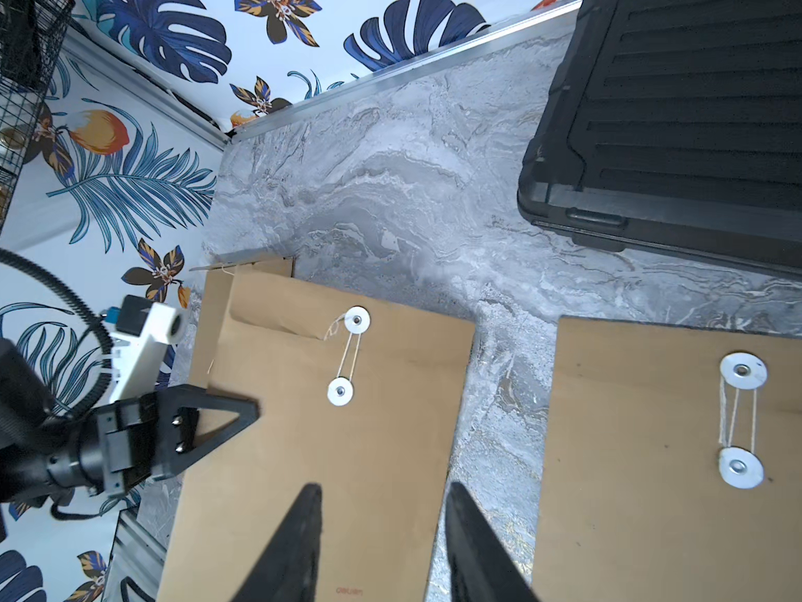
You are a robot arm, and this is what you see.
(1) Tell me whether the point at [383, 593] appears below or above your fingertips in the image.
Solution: below
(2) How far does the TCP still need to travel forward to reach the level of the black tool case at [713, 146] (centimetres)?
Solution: 18.9cm
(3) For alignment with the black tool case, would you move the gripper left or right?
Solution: right
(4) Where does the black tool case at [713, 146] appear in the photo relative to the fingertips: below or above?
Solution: above
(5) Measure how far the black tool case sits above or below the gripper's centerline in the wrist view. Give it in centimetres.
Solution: up by 7.3cm
